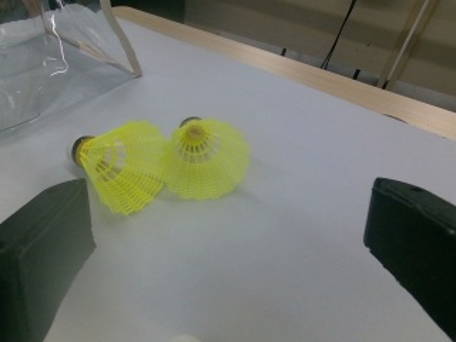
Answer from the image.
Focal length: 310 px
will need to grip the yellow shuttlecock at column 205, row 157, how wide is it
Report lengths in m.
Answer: 0.063 m
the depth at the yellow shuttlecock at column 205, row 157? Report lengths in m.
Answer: 0.229 m
